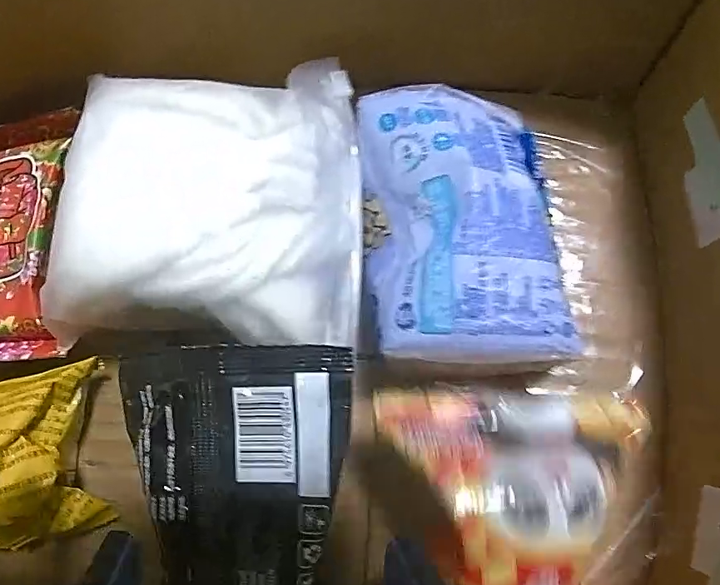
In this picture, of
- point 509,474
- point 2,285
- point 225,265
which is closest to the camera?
point 509,474

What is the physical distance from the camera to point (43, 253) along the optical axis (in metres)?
0.173

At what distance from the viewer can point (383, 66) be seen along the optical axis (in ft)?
0.662

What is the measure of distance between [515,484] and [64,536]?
7.10 inches

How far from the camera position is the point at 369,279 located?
0.578 ft

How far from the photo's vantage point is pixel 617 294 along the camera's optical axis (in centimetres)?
19.0

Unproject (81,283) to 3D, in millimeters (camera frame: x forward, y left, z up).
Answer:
(144, 86, 6)

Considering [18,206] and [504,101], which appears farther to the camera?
[504,101]

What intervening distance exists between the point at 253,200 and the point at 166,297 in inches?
1.55

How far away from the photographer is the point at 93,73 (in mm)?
184

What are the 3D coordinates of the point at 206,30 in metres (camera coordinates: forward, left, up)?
(0.173, 0.052, 0.103)

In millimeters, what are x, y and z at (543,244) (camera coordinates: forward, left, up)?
(154, -57, 17)

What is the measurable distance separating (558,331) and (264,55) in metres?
0.149

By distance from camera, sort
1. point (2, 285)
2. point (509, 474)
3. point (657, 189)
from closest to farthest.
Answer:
1. point (509, 474)
2. point (2, 285)
3. point (657, 189)

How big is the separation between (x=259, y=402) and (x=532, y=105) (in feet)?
0.561

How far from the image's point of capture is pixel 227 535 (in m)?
0.148

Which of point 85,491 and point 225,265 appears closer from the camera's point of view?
point 225,265

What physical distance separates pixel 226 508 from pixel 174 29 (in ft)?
0.573

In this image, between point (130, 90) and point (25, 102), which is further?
point (25, 102)

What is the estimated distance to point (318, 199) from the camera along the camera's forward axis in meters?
0.161

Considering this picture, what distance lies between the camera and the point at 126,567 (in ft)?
0.283

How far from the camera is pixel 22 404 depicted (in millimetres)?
150

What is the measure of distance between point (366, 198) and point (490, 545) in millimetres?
117
